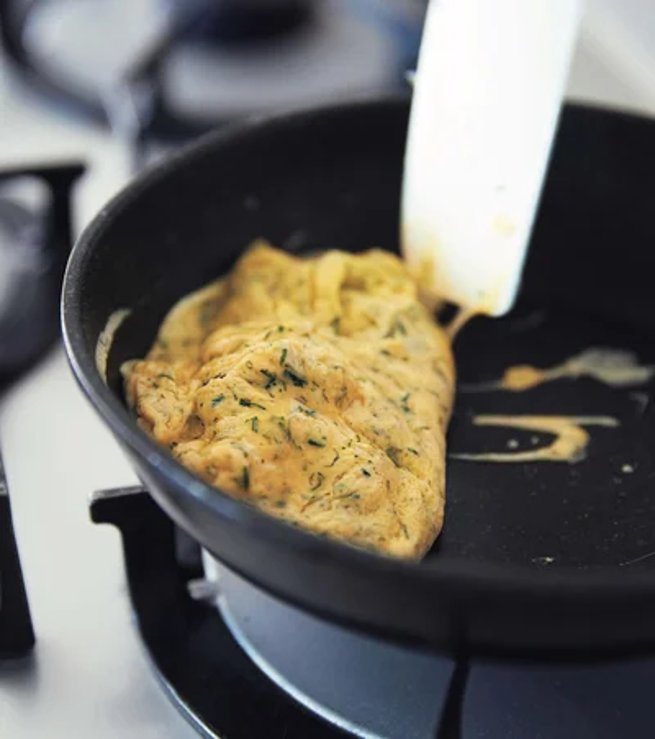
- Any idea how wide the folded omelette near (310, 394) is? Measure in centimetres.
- ~10.0cm
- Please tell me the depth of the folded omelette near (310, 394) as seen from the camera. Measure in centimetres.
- ~50.4cm
